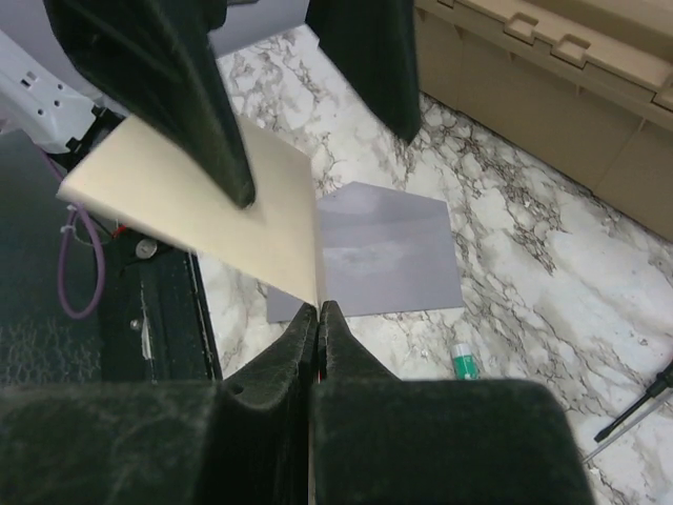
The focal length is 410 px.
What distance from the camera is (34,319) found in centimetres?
52.5

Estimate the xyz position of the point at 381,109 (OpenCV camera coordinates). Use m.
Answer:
(0.017, -0.058, 0.164)

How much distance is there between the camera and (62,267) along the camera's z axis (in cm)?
54.8

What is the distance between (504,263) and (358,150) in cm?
24.1

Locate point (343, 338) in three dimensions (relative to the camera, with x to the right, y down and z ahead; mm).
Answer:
(1, 21, 104)

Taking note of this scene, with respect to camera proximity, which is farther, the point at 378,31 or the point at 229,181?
the point at 378,31

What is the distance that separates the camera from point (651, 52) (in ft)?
1.027

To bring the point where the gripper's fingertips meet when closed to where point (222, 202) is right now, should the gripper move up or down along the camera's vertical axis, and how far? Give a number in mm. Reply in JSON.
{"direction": "up", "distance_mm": 36}

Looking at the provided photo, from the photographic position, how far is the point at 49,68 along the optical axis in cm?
66.9

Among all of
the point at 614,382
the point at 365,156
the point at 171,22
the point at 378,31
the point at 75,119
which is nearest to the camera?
the point at 171,22

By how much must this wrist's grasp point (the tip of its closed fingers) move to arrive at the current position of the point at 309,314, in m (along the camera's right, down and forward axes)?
(-0.003, -0.002, -0.022)

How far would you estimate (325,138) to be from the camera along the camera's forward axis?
0.579m

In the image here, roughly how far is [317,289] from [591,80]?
1.120 ft

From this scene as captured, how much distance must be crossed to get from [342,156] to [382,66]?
1.348ft

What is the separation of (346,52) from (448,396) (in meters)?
0.162

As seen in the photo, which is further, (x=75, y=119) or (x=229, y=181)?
(x=75, y=119)

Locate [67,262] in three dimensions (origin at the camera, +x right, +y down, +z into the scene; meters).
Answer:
(-0.370, 0.010, 0.555)

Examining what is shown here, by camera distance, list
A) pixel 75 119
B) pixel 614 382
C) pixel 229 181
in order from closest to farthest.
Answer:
pixel 229 181 → pixel 614 382 → pixel 75 119

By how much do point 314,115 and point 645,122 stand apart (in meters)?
0.401

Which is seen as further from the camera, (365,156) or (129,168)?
(365,156)

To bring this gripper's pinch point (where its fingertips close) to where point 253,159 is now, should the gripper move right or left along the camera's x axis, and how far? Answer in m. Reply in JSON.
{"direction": "left", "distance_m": 0.028}

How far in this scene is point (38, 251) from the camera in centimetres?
57.1

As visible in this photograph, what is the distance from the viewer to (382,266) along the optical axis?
479 millimetres

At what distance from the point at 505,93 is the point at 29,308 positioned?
2.123ft

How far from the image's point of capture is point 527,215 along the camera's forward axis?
47.9 centimetres

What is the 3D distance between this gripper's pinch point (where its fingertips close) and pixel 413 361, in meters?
0.307

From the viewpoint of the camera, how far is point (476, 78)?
47.4 cm
